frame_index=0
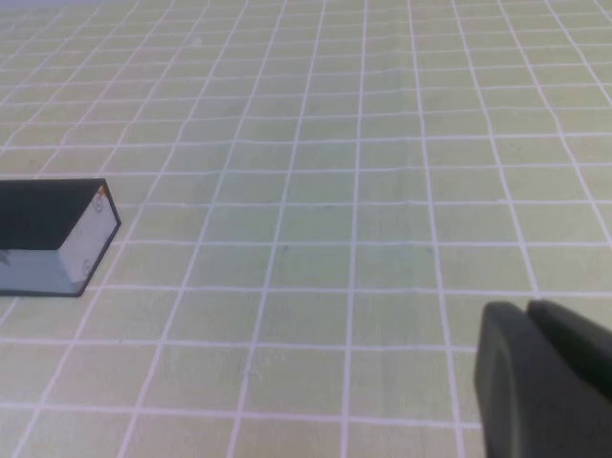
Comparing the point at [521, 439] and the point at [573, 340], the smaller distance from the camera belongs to the point at [521, 439].
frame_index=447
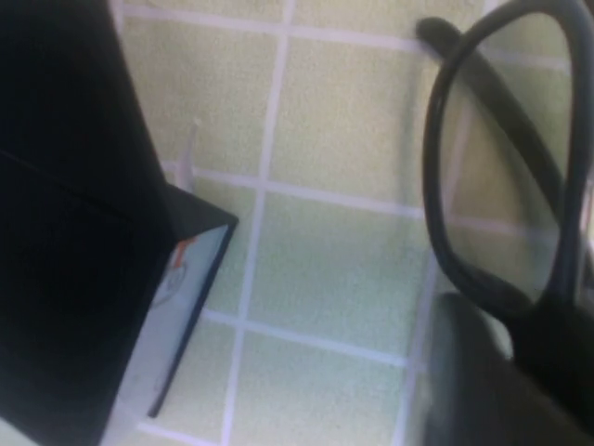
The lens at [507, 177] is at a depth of 13.7 cm.
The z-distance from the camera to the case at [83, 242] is 12.5 cm.
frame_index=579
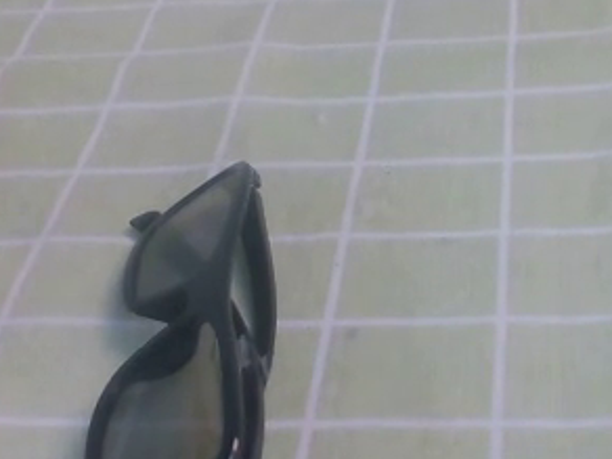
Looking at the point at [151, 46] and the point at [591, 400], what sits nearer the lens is the point at [591, 400].
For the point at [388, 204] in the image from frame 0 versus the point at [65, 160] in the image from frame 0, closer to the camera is the point at [388, 204] in the image from frame 0.
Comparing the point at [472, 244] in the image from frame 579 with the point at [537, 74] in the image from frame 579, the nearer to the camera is the point at [472, 244] in the image from frame 579.
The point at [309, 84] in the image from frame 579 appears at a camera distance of 45.6 cm.
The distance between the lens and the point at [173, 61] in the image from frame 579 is 48.1 cm.
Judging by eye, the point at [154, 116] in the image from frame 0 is 49.1 cm from the camera.
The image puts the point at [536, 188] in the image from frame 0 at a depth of 37.1 cm.
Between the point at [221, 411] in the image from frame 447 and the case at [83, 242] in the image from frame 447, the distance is 6.8 cm.
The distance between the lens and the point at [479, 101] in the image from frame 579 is 43.2 cm.
